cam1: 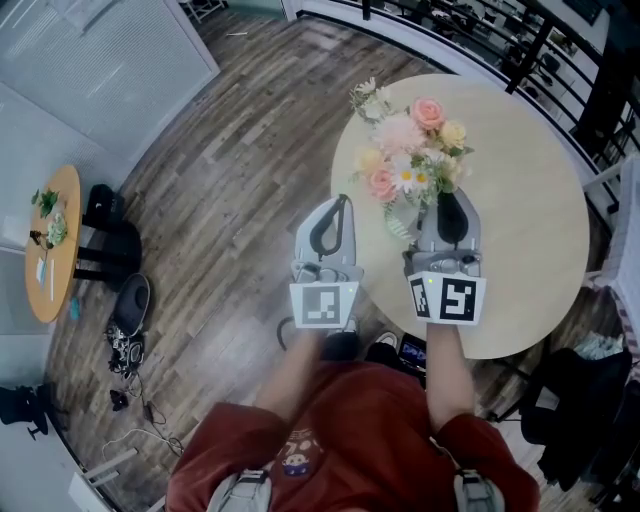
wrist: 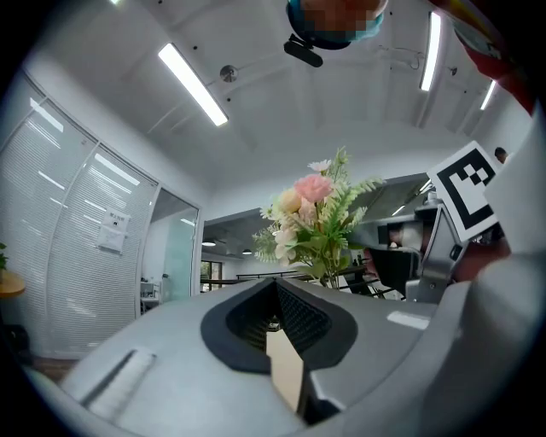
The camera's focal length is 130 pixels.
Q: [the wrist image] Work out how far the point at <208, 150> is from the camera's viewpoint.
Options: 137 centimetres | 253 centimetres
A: 253 centimetres
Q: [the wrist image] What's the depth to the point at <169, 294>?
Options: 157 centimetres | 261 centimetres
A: 157 centimetres
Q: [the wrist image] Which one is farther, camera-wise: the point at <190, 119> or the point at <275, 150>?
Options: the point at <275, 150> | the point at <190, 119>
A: the point at <275, 150>
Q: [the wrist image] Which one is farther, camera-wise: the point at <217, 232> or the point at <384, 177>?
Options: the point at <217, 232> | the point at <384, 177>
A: the point at <217, 232>
